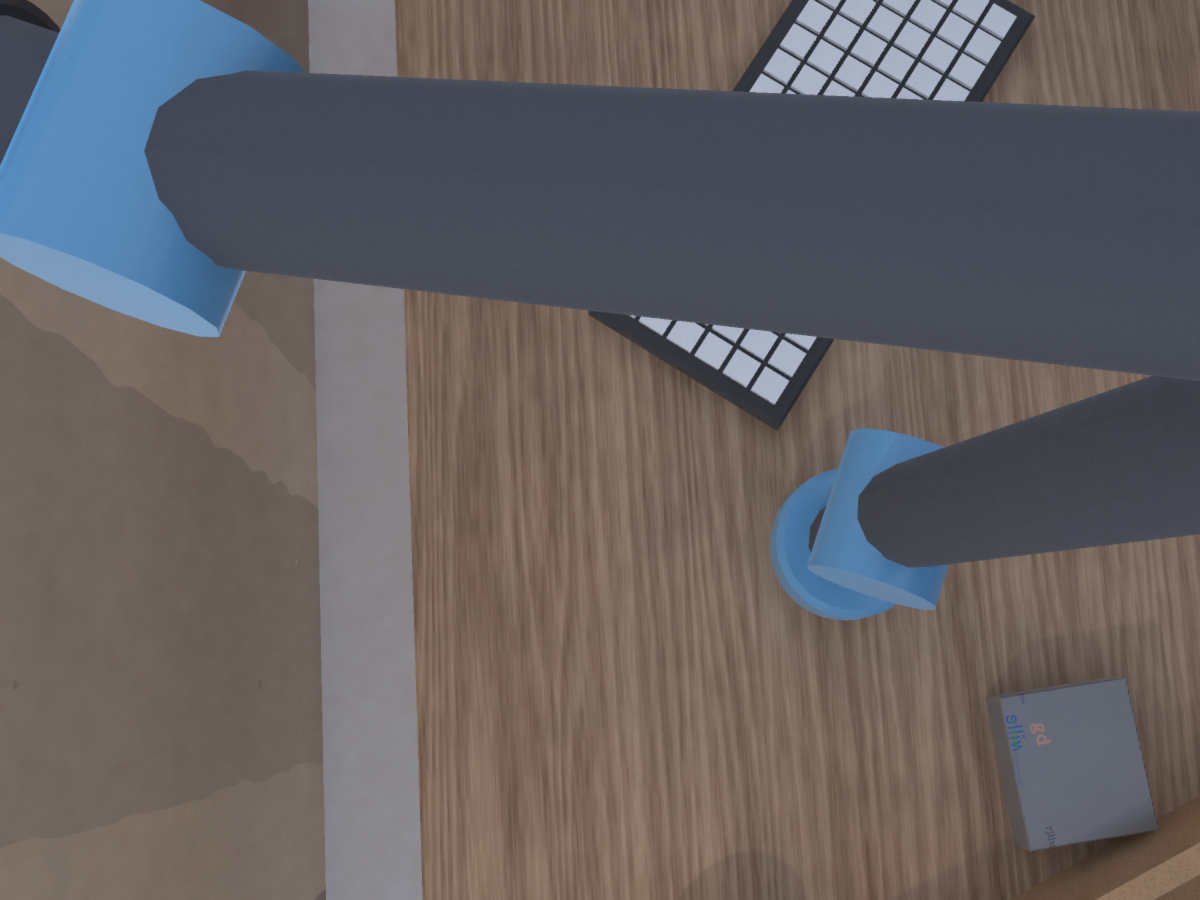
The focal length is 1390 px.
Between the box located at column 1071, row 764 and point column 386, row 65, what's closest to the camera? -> The box located at column 1071, row 764
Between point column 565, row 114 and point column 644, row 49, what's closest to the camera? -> Point column 565, row 114
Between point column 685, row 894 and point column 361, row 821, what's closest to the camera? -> Point column 685, row 894
